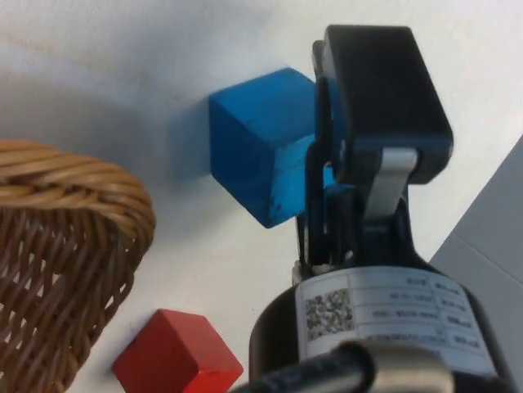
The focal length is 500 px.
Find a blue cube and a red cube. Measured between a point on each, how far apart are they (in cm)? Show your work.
Blue cube: pixel (262, 116), depth: about 21.9 cm
Red cube: pixel (176, 355), depth: about 29.1 cm
Gap across the image: about 13.6 cm
Depth gap = 29.1 - 21.9 = 7.2 cm
Distance = sqrt(gap across the image^2 + depth gap^2) = sqrt(13.6^2 + 7.2^2) = 15.4 cm
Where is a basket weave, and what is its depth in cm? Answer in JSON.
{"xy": [77, 216], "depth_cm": 16.1}
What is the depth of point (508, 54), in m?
0.40
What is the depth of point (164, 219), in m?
0.26
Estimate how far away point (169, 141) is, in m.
0.23
